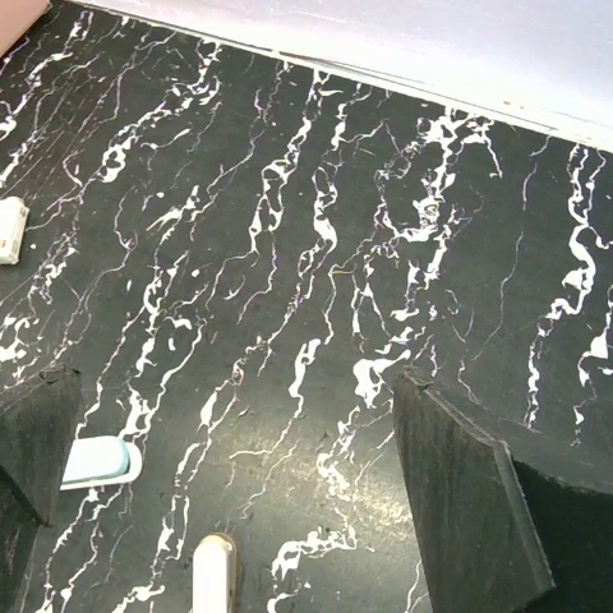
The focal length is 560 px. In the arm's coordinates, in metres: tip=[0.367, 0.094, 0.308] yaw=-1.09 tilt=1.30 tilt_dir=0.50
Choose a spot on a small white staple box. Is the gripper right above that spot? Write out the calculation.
Small white staple box: at (7, 217)
Spot straight below the gripper: (275, 496)
Error right in the image ≈ -0.236 m
Error up in the image ≈ 0.239 m
Image right, in the arm's axes = (cos(yaw), sin(yaw)) = (cos(-1.09), sin(-1.09)) = (0.462, -0.887)
Image up, in the arm's axes = (-sin(yaw), cos(yaw)) = (0.887, 0.462)
Move = error right × image right + error up × image up = -0.236 × (0.462, -0.887) + 0.239 × (0.887, 0.462) = (0.103, 0.320) m
Target = tip + move = (0.367, 0.094) + (0.103, 0.320) = (0.470, 0.414) m
Distance to move = √(0.103² + 0.320²) = 0.336 m
Lined up (within 0.02 m)? 0.336 ≥ 0.02, so no
